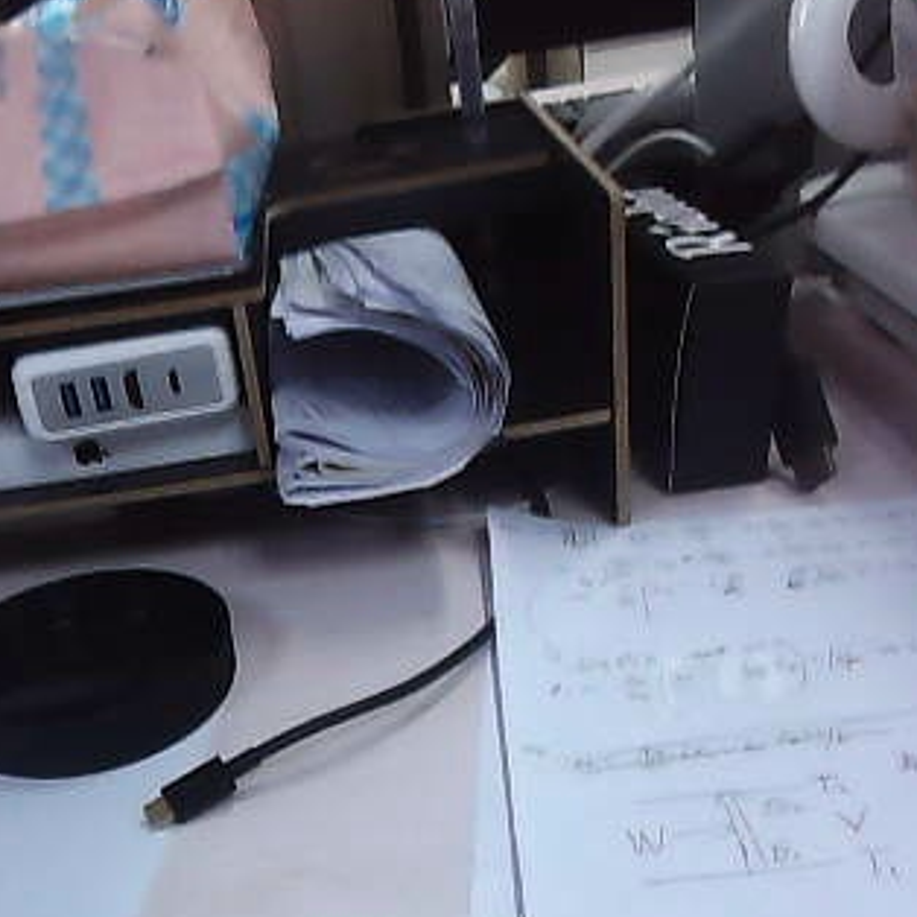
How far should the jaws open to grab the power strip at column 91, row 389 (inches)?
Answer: ~1.2in
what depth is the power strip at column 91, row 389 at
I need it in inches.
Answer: ~18.1in
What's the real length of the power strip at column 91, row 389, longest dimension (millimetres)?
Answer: ~75mm
